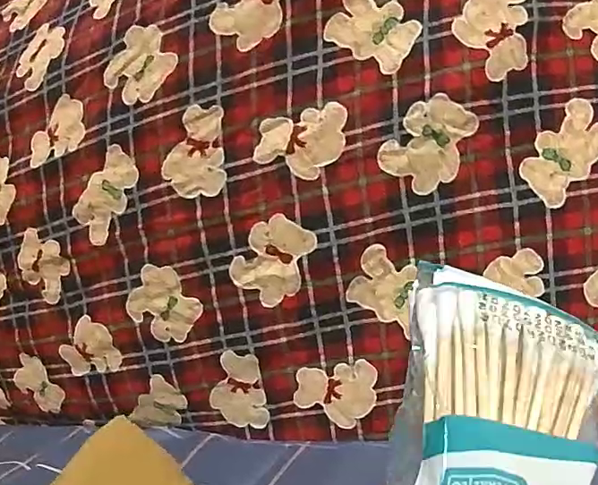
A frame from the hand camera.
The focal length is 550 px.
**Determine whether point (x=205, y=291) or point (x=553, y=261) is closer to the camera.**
point (x=553, y=261)

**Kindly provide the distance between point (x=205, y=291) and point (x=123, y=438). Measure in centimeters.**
about 30.7 centimeters

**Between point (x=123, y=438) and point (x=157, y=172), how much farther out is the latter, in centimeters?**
about 30.2 centimeters

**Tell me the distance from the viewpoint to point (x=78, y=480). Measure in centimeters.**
about 14.1 centimeters

